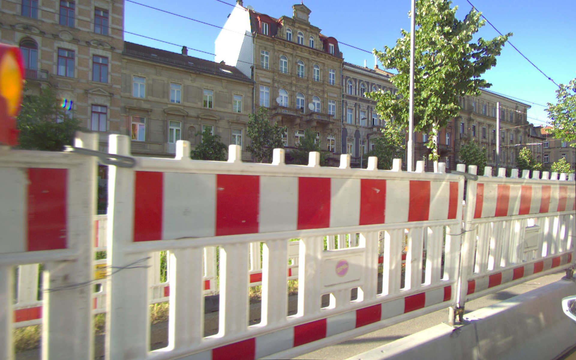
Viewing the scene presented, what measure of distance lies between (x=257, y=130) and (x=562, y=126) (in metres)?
13.4

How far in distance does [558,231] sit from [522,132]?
7483 centimetres

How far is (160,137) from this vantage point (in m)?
26.5

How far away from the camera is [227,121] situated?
97.2 ft

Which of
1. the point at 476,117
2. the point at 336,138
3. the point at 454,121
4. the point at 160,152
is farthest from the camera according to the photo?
the point at 476,117

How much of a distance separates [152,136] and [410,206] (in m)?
27.8

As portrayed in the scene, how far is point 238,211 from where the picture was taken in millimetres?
13016

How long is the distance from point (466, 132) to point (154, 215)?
5827 cm

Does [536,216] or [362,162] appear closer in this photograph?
[536,216]

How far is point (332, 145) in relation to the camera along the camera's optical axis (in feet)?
122

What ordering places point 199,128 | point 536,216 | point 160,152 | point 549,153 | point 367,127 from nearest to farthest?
1. point 536,216
2. point 160,152
3. point 199,128
4. point 367,127
5. point 549,153

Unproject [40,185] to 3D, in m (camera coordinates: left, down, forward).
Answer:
(18.79, 0.27, 22.24)

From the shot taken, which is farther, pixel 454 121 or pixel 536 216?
pixel 454 121

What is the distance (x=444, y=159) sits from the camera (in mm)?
48356

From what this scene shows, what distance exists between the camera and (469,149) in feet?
82.5

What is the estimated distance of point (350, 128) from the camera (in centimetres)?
3772

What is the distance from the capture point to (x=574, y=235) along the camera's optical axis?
3.33m

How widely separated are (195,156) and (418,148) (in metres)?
34.5

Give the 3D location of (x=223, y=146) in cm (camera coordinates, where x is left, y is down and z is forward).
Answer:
(546, -279, 2433)

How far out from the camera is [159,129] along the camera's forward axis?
26.5 m

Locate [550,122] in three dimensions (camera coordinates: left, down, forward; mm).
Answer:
(-10937, -2408, 12423)

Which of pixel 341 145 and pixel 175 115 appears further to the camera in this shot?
pixel 341 145

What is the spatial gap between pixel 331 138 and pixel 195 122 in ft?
57.8
